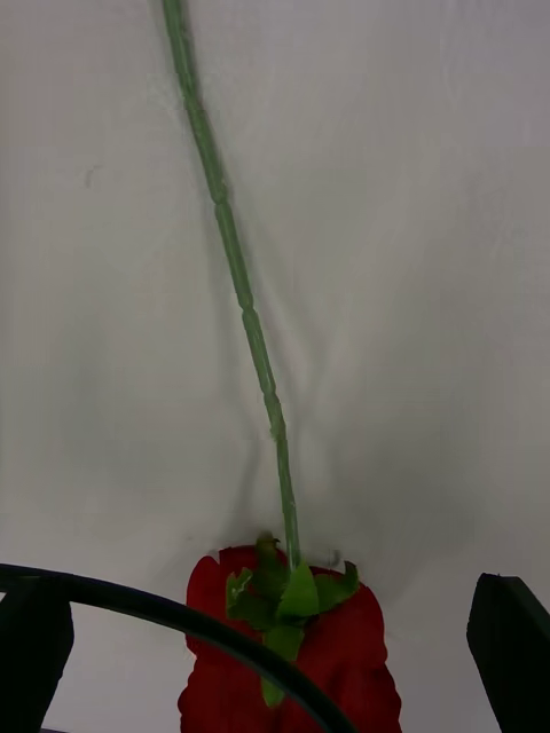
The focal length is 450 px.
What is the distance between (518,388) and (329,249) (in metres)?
0.092

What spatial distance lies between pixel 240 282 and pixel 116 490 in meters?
0.110

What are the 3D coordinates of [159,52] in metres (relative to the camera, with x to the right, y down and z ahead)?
(-0.034, -0.094, 0.133)

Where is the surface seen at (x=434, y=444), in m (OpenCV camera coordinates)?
(0.066, 0.032, 0.184)

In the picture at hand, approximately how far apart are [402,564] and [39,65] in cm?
23.9

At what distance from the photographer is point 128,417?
18.3 cm

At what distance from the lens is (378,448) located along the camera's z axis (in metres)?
0.185

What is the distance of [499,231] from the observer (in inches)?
5.90

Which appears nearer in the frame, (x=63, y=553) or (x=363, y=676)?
(x=363, y=676)

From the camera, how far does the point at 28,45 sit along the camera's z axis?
13.3 centimetres

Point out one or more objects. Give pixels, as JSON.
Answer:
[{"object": "red rose", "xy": [288, 648]}]

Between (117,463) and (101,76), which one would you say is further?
(117,463)

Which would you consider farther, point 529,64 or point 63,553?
point 63,553

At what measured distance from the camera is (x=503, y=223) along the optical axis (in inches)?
5.86

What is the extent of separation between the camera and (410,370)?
171 mm

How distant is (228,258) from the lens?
0.156 meters

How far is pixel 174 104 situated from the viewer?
13.8 cm

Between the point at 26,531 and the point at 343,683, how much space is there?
155mm
